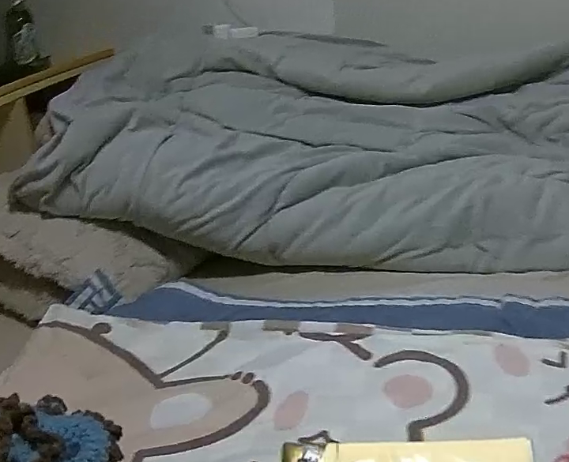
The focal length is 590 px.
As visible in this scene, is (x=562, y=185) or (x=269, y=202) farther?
(x=269, y=202)

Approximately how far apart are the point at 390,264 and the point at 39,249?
491 millimetres

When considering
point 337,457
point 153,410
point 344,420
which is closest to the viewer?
point 337,457

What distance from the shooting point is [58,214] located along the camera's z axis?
0.82 metres

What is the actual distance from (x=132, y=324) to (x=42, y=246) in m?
0.23

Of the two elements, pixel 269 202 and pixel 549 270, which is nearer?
pixel 549 270

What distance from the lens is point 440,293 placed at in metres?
0.67

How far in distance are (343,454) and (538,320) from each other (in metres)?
0.50

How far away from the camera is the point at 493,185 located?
0.72 metres

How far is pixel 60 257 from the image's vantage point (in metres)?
0.79

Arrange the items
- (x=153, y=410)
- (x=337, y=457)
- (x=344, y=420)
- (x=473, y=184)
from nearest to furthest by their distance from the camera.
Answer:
1. (x=337, y=457)
2. (x=344, y=420)
3. (x=153, y=410)
4. (x=473, y=184)

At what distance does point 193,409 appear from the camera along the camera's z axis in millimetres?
538

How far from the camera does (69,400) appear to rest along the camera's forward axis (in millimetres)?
596

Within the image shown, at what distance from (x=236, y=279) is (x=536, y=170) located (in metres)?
0.43

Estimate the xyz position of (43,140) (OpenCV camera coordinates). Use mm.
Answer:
(-380, -154, 863)

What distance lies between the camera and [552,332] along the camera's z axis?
1.761 feet

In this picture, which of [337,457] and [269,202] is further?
[269,202]

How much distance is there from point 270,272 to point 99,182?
0.28 meters

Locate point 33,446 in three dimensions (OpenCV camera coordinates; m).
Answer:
(-0.094, 0.071, 0.189)

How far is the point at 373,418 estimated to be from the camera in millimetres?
474

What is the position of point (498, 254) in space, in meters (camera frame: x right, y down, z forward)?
(0.264, 0.025, 0.700)

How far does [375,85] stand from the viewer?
1.00 meters

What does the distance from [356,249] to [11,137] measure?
32.40 inches
